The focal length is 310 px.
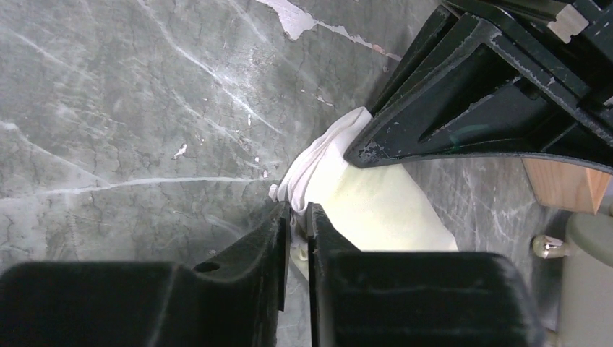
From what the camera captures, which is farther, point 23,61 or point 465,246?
point 465,246

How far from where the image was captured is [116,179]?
4.38 inches

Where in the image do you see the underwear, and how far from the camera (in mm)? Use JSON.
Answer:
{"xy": [376, 210], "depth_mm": 180}

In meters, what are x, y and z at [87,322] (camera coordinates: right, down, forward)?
(-0.022, 0.015, 0.030)

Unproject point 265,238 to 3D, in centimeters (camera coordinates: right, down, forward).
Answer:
(-1.5, 2.1, 10.0)

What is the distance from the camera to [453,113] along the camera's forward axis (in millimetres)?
136

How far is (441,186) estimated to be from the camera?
233mm

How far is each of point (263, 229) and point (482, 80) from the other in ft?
0.34

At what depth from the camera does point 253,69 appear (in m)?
0.14

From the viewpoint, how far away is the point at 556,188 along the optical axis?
310 mm

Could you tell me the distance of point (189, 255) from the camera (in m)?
0.13

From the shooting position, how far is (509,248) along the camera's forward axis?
323 mm

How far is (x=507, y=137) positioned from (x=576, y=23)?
0.206ft

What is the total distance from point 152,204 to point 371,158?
100 millimetres

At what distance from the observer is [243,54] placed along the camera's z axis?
132 millimetres

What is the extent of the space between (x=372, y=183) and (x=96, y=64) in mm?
136

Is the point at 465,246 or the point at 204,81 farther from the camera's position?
the point at 465,246

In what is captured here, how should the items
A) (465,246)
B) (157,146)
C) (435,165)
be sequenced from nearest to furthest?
(157,146), (435,165), (465,246)
